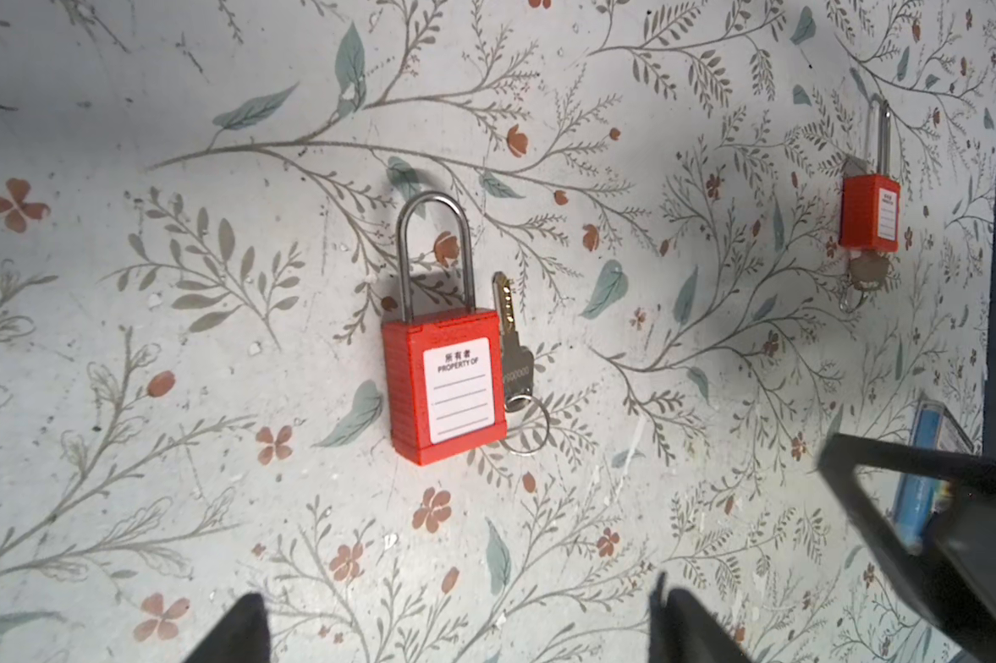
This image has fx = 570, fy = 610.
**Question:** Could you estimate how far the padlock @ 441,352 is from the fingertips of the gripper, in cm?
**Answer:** Approximately 10.5 centimetres

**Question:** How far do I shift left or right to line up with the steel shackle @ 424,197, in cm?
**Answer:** 1.0 centimetres to the left

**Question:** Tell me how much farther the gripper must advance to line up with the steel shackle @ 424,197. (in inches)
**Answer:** Approximately 5.1 inches

